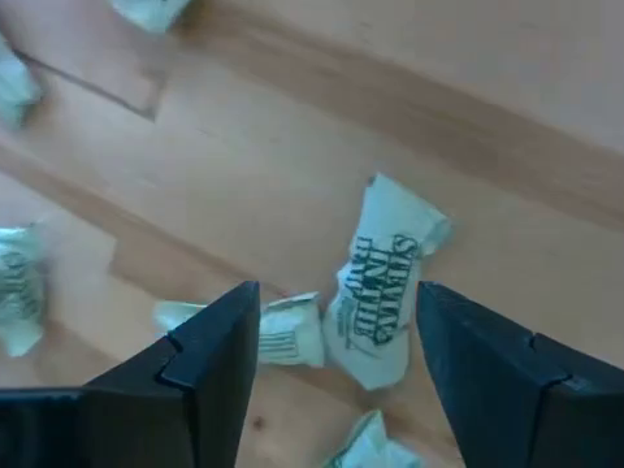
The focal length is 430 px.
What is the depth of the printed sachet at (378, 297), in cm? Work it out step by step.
Real span ~ 5.6 cm
Opposite edges: (354, 378), (411, 191)
Span in the image = sqrt((411 - 354)**2 + (378 - 191)**2) = 195 px
Depth = focal length * real span / span in the image = 430 * 5.6 / 195 = 12.3 cm
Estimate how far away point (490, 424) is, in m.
0.08
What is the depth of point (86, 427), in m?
0.04
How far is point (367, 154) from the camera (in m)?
0.12
